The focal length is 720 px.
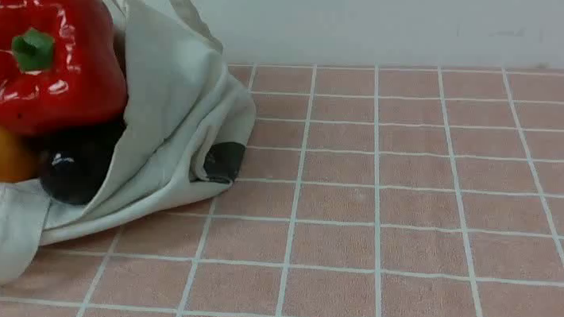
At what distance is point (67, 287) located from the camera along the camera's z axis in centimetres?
35.4

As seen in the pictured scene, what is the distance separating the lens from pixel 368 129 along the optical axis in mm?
502

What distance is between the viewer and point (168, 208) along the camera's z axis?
0.412 metres

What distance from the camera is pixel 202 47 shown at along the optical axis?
0.436 meters

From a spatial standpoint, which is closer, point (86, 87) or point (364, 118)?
point (86, 87)

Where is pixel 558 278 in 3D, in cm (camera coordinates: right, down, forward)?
(13.9, 6.1, 37.1)

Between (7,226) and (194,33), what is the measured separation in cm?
16.7

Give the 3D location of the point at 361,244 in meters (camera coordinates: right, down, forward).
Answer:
(0.043, 0.047, 0.391)

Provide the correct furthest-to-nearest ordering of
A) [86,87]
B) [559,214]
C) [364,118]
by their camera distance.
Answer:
1. [364,118]
2. [559,214]
3. [86,87]

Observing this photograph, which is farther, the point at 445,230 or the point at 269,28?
the point at 269,28

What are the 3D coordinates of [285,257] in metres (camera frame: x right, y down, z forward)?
(0.002, 0.052, 0.380)

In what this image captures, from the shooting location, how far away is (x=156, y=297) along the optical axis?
0.350 metres

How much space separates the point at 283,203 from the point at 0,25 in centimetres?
18.2

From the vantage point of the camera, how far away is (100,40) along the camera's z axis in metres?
0.350

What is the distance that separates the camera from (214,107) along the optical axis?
0.429 meters

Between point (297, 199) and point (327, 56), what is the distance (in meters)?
0.196

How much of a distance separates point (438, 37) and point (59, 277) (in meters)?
0.352

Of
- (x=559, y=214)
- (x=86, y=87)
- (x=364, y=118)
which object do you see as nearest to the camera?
(x=86, y=87)

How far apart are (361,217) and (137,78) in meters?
0.147

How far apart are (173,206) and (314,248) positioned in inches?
3.12

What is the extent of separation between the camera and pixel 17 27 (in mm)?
344

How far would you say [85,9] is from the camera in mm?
349
